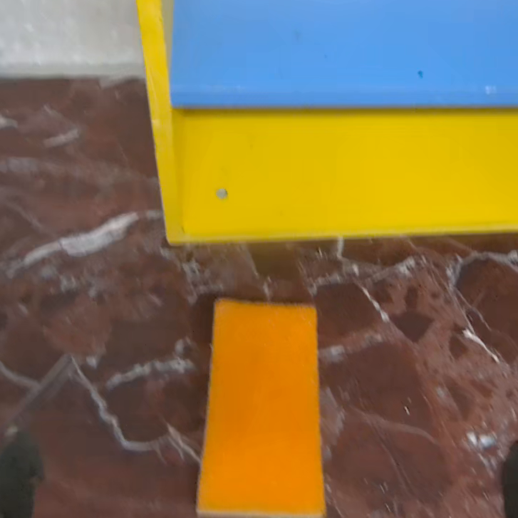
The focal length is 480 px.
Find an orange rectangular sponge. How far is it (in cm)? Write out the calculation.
Pixel: (261, 446)
Edge pixels: (208, 407), (319, 411)
Apparent span = √((319 - 208)² + (411 - 407)²) = 111 px
True span ≈ 6.6 cm
Depth = focal length · true span / apparent span = 480 · 6.6 / 111 = 28.5 cm
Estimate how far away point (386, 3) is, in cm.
33.7
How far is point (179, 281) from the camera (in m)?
0.354
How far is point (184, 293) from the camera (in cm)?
34.8
